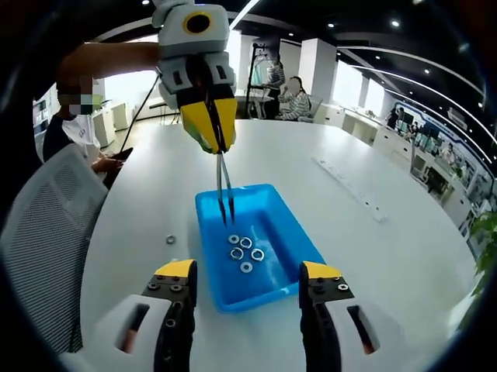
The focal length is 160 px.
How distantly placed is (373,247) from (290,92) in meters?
2.305

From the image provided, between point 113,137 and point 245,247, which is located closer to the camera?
point 245,247

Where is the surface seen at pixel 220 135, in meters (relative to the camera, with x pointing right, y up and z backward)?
(-0.023, 0.043, -0.126)

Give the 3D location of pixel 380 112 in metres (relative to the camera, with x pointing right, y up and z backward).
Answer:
(4.351, 2.570, -3.700)

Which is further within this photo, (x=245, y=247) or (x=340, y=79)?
(x=340, y=79)

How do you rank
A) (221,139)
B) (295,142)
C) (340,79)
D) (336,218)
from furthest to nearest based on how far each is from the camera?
(340,79)
(295,142)
(336,218)
(221,139)

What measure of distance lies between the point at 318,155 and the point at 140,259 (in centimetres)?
56.0

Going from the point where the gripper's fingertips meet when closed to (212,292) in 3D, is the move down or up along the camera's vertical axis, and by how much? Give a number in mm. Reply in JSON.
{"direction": "down", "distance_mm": 32}

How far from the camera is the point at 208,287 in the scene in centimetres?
17.1

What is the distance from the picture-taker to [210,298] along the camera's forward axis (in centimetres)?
15.9

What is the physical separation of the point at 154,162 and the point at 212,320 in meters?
0.398

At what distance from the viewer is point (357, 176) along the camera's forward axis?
1.425 feet

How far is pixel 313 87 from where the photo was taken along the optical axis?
3.338 m

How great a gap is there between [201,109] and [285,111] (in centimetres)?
246.6

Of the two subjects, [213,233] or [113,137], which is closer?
[213,233]

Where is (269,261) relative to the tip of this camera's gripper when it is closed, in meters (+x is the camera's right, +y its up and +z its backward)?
(0.023, -0.037, -0.081)

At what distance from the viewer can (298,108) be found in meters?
2.015

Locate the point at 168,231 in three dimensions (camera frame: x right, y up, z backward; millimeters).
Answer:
(-129, -67, -229)

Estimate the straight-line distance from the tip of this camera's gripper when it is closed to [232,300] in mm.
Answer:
80

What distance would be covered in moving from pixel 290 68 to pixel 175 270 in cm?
471.4

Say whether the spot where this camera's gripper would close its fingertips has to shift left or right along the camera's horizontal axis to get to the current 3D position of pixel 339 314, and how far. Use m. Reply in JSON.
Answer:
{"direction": "right", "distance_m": 0.033}

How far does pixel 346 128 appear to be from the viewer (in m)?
2.646

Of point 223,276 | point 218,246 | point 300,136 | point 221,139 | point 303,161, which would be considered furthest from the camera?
point 300,136

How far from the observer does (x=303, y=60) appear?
10.454ft

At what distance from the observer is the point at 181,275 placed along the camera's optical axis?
0.265 ft

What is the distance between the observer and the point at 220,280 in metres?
0.179

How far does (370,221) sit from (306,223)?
0.163 m
